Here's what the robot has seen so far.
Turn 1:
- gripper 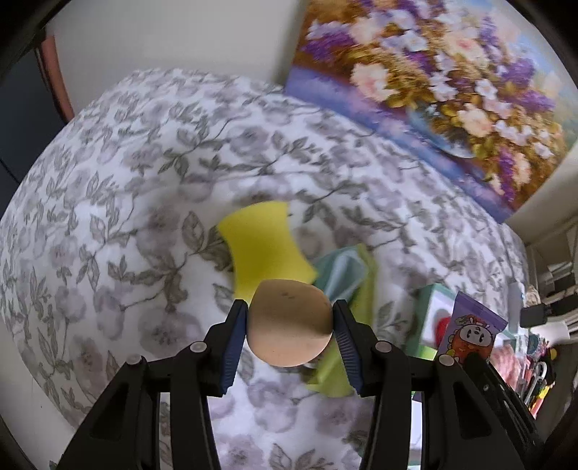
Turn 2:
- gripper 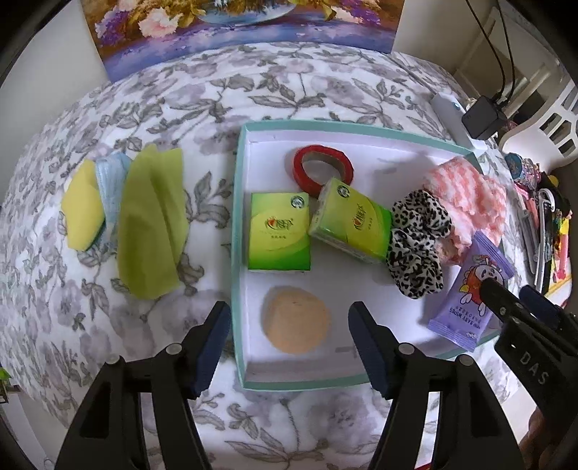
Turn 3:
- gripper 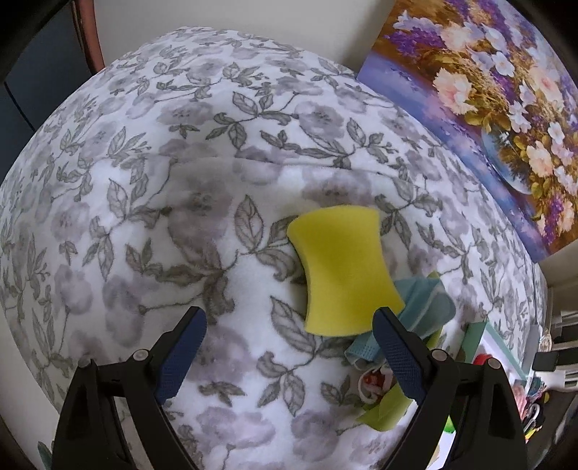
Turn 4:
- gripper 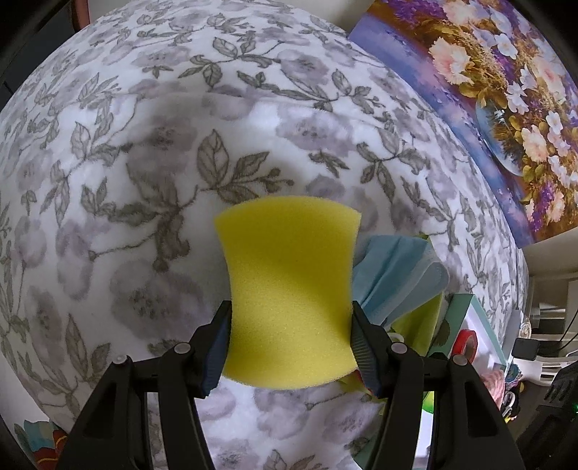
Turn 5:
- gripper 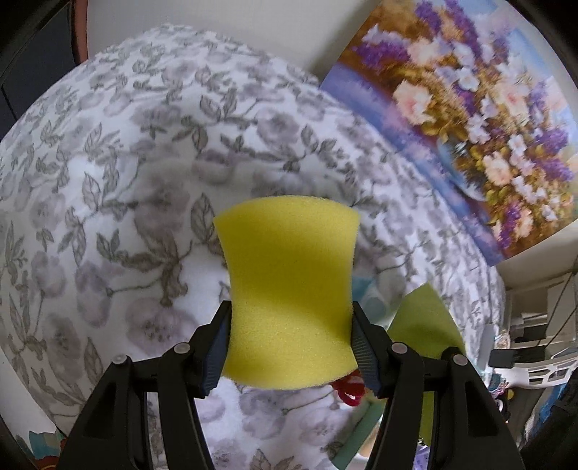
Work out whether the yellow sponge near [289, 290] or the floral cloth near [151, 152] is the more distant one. floral cloth
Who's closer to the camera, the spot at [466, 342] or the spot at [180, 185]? spot at [180, 185]
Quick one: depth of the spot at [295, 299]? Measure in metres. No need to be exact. 0.10
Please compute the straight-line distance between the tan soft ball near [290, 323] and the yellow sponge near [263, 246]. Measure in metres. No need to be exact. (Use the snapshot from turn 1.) 0.11
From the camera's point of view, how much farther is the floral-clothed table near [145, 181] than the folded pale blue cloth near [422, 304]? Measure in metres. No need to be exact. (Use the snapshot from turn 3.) 0.04
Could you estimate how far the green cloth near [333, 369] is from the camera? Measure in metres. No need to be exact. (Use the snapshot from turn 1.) 0.17
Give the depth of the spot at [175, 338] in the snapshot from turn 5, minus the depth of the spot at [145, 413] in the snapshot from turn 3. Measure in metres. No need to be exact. 0.13
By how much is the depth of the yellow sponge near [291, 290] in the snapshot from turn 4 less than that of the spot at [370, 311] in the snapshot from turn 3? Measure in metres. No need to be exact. 0.05
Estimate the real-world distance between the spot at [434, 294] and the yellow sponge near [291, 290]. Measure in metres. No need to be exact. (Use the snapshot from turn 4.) 0.10
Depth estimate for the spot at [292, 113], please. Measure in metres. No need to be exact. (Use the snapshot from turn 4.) 0.17
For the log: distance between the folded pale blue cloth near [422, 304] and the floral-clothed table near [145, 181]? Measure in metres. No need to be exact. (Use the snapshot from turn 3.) 0.27
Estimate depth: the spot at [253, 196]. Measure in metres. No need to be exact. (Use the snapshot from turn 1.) 0.26
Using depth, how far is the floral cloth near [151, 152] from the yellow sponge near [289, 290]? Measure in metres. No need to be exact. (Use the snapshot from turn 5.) 0.23
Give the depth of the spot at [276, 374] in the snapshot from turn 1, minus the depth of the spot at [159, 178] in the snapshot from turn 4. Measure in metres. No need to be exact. 0.06
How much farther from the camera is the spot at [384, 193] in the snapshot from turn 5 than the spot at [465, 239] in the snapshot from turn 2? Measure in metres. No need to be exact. 0.15
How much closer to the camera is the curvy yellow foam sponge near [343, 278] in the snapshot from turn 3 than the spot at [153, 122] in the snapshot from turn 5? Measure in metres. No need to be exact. 0.06
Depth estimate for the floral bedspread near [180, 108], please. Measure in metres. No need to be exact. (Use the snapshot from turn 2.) 0.23
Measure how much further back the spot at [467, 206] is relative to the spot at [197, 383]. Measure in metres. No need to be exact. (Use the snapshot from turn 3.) 0.11
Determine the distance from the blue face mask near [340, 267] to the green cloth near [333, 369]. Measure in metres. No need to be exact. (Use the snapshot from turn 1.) 0.09
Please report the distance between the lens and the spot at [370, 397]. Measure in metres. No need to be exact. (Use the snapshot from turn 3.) 0.15
